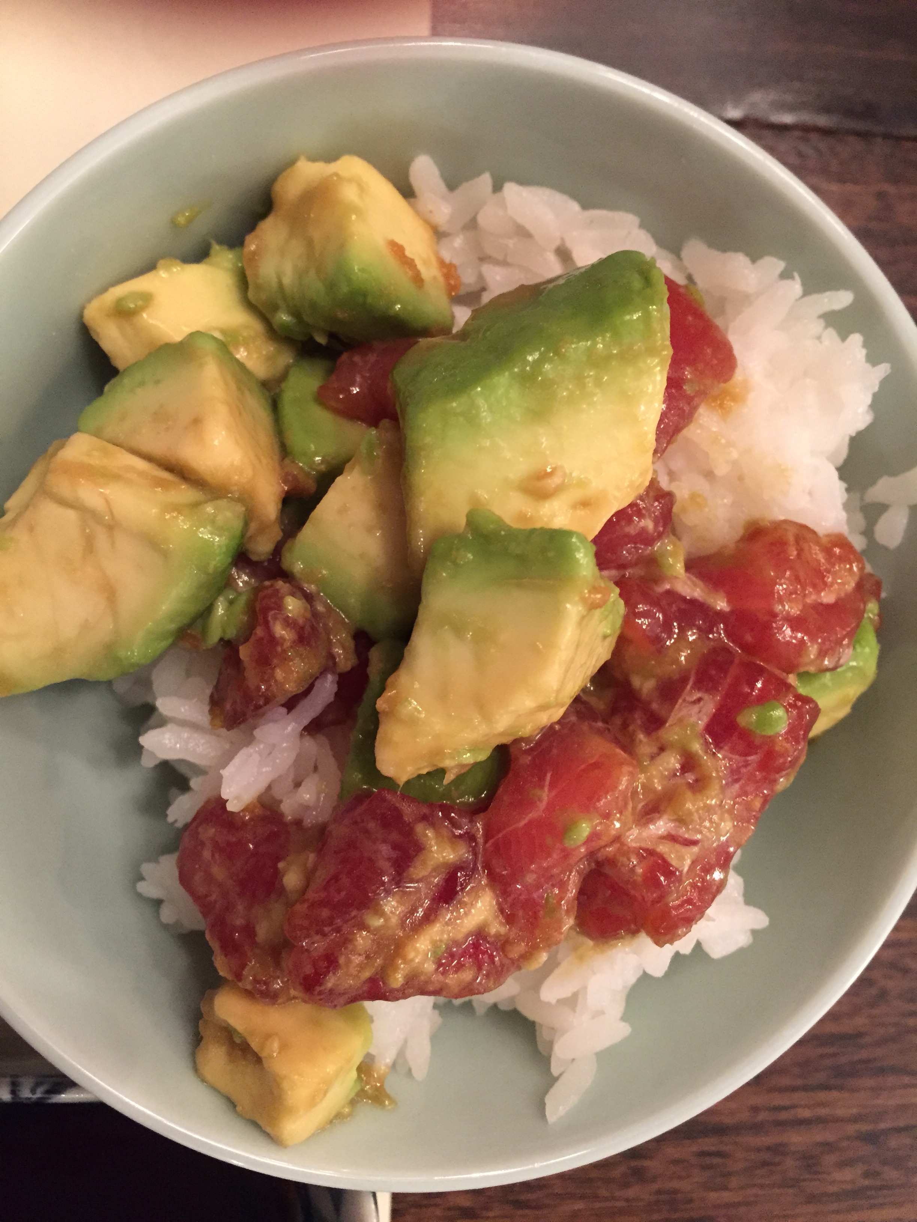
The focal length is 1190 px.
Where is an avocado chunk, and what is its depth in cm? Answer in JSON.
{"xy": [538, 405], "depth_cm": 12.8}
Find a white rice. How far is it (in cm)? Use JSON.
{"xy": [709, 516], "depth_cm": 16.3}
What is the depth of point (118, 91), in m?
0.170
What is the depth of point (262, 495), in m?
0.137
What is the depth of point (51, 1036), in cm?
13.5
